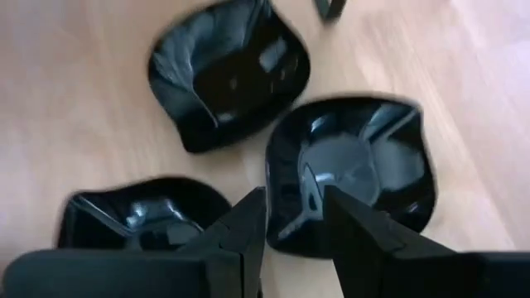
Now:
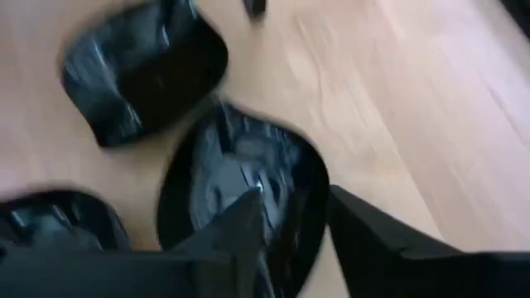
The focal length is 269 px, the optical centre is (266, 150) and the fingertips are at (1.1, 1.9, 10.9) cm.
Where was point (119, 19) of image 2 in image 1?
[203, 16]
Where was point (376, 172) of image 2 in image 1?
[451, 188]
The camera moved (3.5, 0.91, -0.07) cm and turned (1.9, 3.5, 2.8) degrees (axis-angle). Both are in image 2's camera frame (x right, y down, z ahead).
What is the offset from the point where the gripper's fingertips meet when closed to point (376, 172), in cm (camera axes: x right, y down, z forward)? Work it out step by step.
Match in image 1: (451, 188)
Lens distortion: small
With the camera's turn undone = (451, 188) rotated by (-1.9, -3.5, -2.8) degrees = (430, 187)
Disparity in x = 430 - 376 = 54 px
Pixels from centre = 430 - 266 = 164 px
Depth = (focal length * move right - pixels from centre * move ahead) / disparity = (269 * 3.5 - 164 * (-0.07)) / 54 = (941.5 - (-11.48)) / 54 = 952.98 / 54 = 17.6 cm
Right of the camera = (x - centre x) * depth / focal length = (376 - 266) * 17.6 / 269 = 7.2 cm
Down from the camera = (y - centre y) * depth / focal length = (172 - 150) * 17.6 / 269 = 1.4 cm
Offset = (right, down, depth) - fingertips = (7.2, 1.4, 17.6) - (1.1, 1.9, 10.9) = (6.1, -0.5, 6.7) cm
Between the fingers? no
